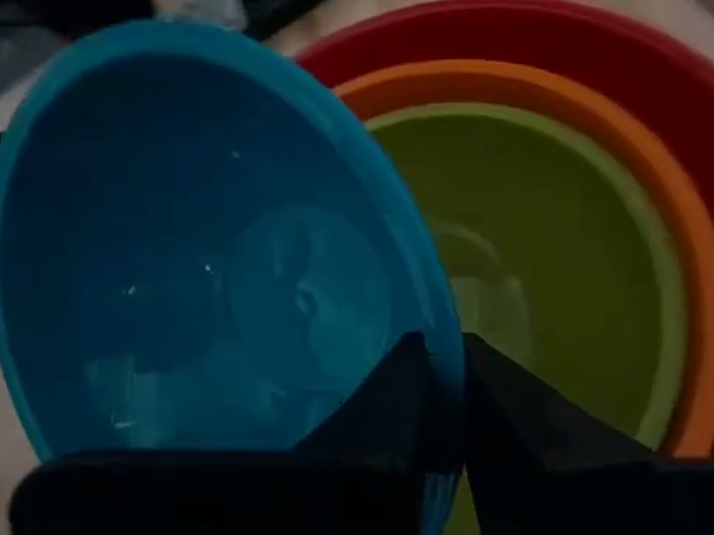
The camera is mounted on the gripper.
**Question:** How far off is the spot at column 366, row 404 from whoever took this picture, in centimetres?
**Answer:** 7 centimetres

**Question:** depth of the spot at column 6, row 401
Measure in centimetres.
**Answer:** 40 centimetres

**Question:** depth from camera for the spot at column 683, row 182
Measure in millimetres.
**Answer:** 152 millimetres

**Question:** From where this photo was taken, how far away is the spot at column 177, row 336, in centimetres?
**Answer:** 15 centimetres

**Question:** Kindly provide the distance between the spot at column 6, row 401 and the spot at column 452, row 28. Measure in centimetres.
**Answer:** 43 centimetres

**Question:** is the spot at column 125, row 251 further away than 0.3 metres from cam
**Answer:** Nope

